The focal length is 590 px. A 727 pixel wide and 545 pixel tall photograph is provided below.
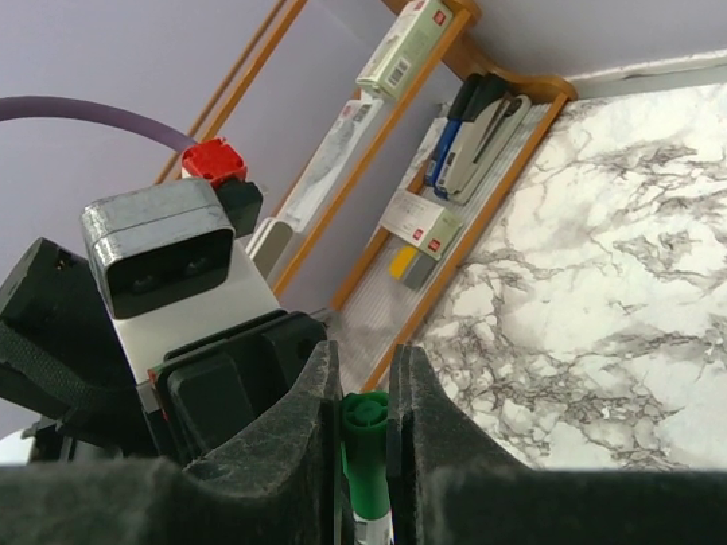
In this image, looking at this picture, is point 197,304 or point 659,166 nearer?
point 197,304

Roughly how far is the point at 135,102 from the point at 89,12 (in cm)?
10.4

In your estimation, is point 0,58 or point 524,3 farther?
point 0,58

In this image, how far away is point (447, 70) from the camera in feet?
2.603

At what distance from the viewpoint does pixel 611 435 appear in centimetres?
41.4

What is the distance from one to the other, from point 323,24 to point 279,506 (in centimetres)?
83.8

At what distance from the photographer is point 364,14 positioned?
76.9 cm

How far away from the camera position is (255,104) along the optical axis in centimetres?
77.5

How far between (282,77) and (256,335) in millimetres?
642

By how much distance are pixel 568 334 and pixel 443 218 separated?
0.719 ft

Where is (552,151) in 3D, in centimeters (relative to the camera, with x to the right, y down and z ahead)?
(20.4, -13.0, 61.9)

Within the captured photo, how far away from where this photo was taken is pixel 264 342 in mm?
211

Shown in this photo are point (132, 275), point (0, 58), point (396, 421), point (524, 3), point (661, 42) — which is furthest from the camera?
point (0, 58)

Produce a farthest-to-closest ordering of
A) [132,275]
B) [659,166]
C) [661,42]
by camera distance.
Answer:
[661,42] → [659,166] → [132,275]

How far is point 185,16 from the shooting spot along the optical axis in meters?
0.722

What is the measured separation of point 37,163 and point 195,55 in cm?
22.3

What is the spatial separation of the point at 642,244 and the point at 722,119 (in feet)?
0.411

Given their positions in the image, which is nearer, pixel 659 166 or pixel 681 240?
pixel 681 240

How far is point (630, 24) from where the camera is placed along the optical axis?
21.26 inches

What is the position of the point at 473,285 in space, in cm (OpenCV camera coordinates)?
(11.7, 1.4, 61.5)

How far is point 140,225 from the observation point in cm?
18.1

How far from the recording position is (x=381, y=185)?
2.670ft

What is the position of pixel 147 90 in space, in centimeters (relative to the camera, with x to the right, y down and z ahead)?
(-25.6, -21.6, 71.4)
